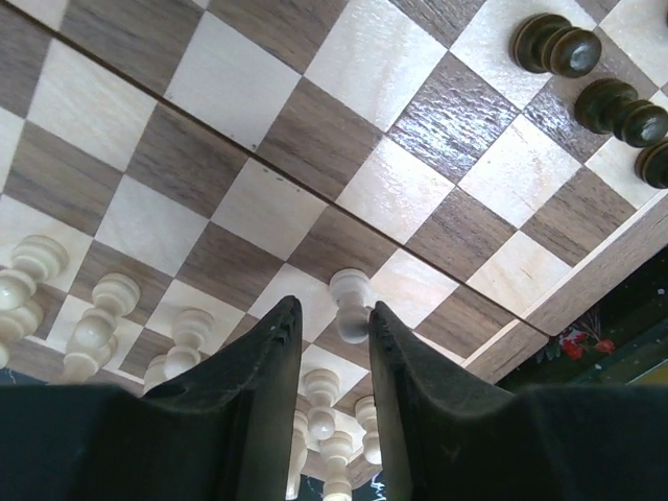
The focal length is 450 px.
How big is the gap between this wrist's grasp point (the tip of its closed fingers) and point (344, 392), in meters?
0.073

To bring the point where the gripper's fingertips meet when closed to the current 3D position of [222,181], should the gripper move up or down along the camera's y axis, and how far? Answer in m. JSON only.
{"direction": "up", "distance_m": 0.042}

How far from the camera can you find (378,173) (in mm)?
148

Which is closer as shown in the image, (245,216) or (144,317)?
(245,216)

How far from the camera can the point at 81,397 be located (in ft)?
0.108

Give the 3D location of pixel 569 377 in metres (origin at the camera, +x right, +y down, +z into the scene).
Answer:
(0.096, 0.052, 0.181)

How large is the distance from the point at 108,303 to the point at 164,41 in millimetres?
91

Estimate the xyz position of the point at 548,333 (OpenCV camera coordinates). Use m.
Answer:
(0.091, 0.035, 0.188)

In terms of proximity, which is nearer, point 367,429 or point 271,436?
point 271,436

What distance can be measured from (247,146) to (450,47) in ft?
0.218

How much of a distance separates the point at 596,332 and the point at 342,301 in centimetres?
10.9

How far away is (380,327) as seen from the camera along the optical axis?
0.115 metres

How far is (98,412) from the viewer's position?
0.108 ft

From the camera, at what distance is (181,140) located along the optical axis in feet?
0.460

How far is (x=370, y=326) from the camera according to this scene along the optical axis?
0.449ft

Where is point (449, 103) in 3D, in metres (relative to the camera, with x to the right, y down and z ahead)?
(0.035, -0.044, 0.136)

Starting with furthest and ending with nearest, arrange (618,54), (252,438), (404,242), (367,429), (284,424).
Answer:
(367,429) > (404,242) > (618,54) > (284,424) > (252,438)

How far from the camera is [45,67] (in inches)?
5.04

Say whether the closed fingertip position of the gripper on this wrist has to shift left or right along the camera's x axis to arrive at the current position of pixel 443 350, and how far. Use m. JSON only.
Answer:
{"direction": "right", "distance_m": 0.047}

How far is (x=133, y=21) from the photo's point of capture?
122 mm

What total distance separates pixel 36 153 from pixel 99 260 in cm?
4.1

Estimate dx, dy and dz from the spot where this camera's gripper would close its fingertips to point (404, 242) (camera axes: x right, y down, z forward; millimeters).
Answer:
(26, -22, 13)

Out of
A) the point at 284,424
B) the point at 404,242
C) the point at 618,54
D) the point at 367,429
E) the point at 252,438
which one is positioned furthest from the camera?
the point at 367,429

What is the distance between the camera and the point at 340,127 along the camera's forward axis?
0.140 meters

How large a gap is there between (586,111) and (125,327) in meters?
0.182

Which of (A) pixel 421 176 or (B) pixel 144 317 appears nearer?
(A) pixel 421 176

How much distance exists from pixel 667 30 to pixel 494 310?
107mm
